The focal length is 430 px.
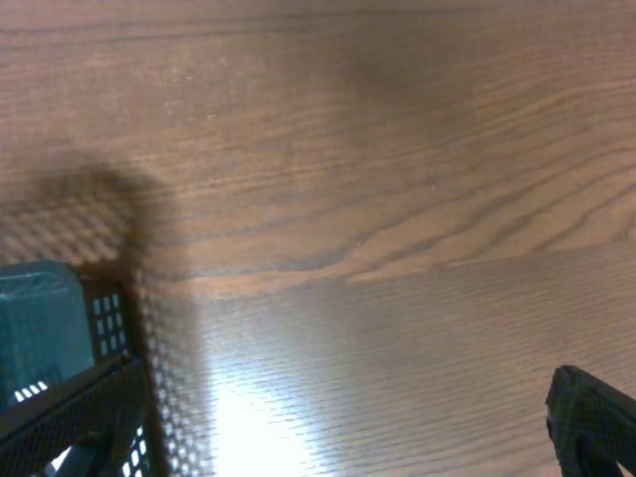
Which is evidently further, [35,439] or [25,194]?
[25,194]

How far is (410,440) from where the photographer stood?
31.3 cm

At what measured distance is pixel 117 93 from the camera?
1.043 feet

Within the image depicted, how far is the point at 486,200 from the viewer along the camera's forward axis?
31.7 centimetres

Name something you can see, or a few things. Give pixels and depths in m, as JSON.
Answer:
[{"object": "basket", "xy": [15, 346], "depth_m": 0.309}]

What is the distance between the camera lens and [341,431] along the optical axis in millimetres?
313

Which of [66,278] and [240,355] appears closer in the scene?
[66,278]

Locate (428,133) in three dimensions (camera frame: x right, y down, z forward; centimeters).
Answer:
(8.4, -7.9, 31.8)

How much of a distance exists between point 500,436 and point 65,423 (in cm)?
32.1

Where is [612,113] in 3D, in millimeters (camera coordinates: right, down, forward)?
(230, -98, 319)

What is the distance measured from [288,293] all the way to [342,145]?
0.116 meters

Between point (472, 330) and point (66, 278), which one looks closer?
point (66, 278)

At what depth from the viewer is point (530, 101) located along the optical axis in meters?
0.319

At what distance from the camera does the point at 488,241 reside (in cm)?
31.7

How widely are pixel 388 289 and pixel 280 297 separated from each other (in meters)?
0.080

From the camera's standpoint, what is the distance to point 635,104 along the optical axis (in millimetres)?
319

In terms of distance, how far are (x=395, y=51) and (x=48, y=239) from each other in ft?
0.943

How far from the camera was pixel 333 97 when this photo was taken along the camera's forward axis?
0.319m
